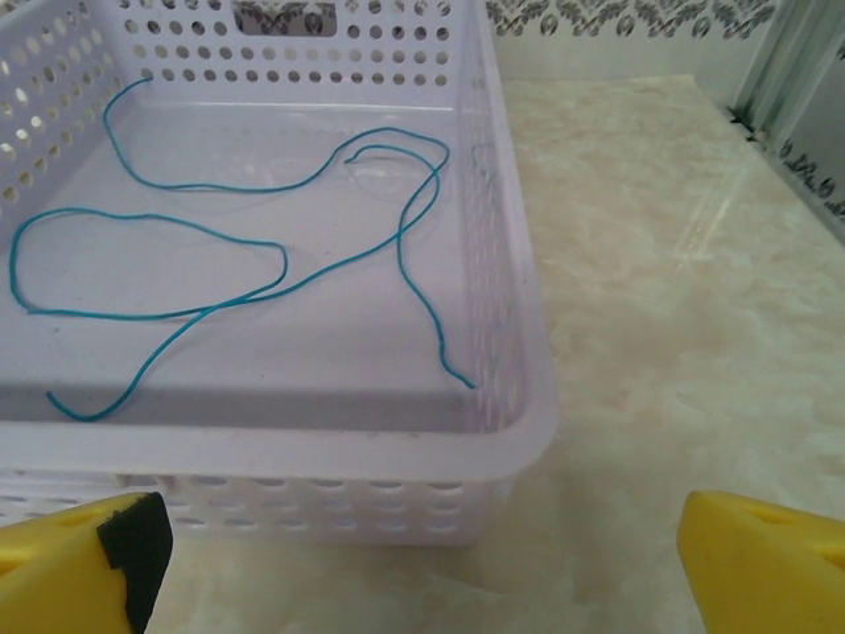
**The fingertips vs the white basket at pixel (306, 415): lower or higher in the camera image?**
lower

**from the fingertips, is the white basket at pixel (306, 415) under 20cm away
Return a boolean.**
true

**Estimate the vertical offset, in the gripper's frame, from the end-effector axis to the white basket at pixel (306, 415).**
4.8cm down

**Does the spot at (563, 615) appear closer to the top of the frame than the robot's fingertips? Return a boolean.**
false

